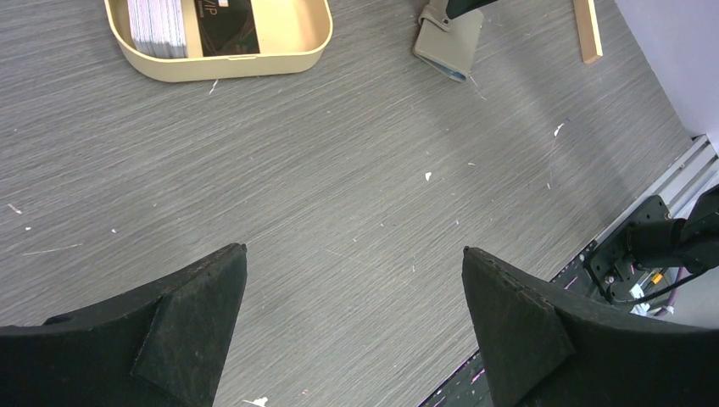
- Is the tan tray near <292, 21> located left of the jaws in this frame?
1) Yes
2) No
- 1
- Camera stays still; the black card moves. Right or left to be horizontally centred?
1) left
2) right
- 2
